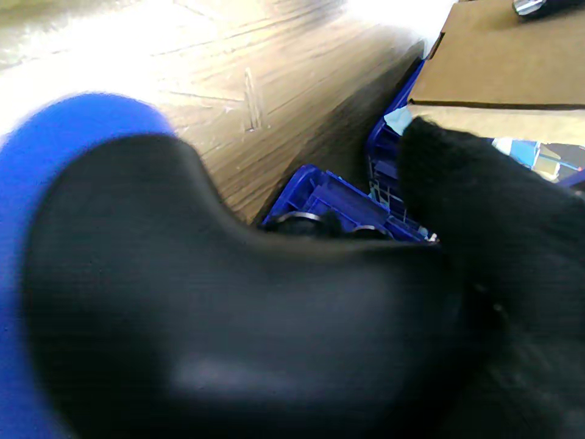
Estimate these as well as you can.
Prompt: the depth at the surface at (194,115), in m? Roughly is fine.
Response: 0.20

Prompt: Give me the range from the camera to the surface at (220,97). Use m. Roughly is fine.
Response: 0.21

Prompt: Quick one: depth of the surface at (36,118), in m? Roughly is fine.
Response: 0.14

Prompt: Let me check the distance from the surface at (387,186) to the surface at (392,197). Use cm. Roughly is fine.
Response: 3

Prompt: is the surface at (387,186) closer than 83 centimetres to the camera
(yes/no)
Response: Yes.

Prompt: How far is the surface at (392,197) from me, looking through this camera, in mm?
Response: 465

